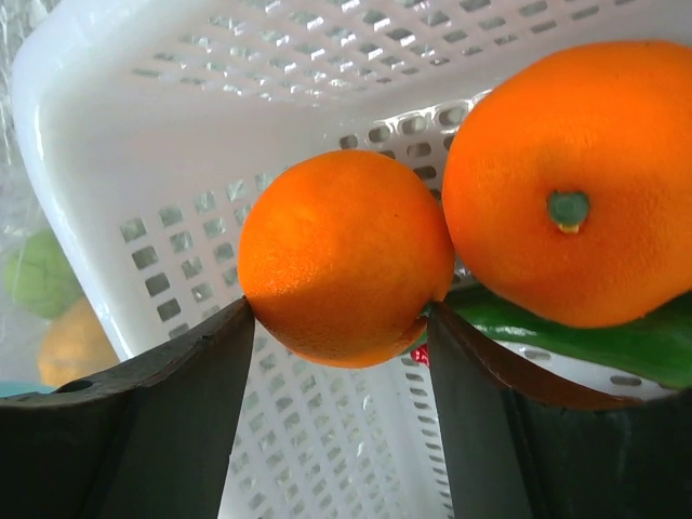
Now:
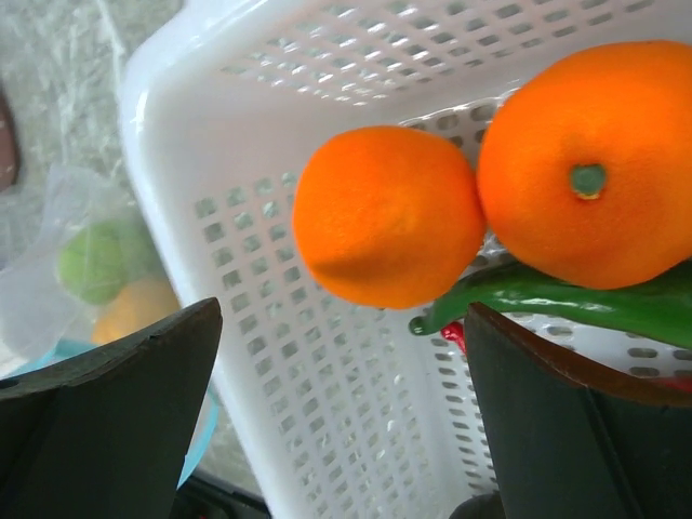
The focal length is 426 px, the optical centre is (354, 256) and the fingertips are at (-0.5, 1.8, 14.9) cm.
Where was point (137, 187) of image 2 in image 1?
[43, 207]
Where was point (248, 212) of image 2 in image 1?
[186, 232]
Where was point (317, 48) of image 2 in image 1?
[247, 46]
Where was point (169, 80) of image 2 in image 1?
[64, 85]
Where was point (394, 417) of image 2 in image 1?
[363, 442]
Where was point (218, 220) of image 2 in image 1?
[150, 242]
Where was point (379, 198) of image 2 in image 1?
[325, 231]
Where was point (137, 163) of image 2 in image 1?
[41, 180]
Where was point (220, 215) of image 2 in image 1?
[151, 237]
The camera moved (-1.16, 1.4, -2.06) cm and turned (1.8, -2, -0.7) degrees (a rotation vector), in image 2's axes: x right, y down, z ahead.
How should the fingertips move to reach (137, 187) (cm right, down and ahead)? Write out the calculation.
Match in image 1: (43, 207)
Lens distortion: small
With the camera's turn undone = (43, 207) rotated by (-1.8, 2, 0.7) degrees = (67, 218)
Parallax in x = 67 - 137 = -70 px
Pixels from centre = 67 - 354 = -287 px
Depth = (focal length * move right - pixels from centre * move ahead) / parallax = (426 * (-1.16) - (-287) * (-2.06)) / (-70) = (-494.16 - 591.22) / (-70) = -1085.38 / (-70) = 15.5 cm
Right of the camera = (x - centre x) * depth / focal length = (137 - 354) * 15.5 / 426 = -7.9 cm
Down from the camera = (y - centre y) * depth / focal length = (187 - 256) * 15.5 / 426 = -2.5 cm
Offset = (right, down, depth) - fingertips = (-7.9, -2.5, 15.5) - (-0.5, 1.8, 14.9) = (-7.4, -4.3, 0.6) cm
Would the fingertips close on that exact spot? no
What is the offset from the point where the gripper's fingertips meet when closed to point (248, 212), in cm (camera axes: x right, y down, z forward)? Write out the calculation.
Match in image 1: (186, 232)
Lens distortion: small
With the camera's turn undone = (186, 232) rotated by (-1.8, 2, 0.7) degrees = (203, 244)
Parallax in x = 203 - 248 = -45 px
Pixels from centre = 203 - 354 = -151 px
Depth = (focal length * move right - pixels from centre * move ahead) / parallax = (426 * (-1.16) - (-151) * (-2.06)) / (-45) = (-494.16 - 311.06) / (-45) = -805.22 / (-45) = 17.9 cm
Right of the camera = (x - centre x) * depth / focal length = (248 - 354) * 17.9 / 426 = -4.5 cm
Down from the camera = (y - centre y) * depth / focal length = (212 - 256) * 17.9 / 426 = -1.8 cm
Offset = (right, down, depth) - fingertips = (-4.5, -1.8, 17.9) - (-0.5, 1.8, 14.9) = (-4.0, -3.6, 3.0) cm
Would the fingertips close on that exact spot? no
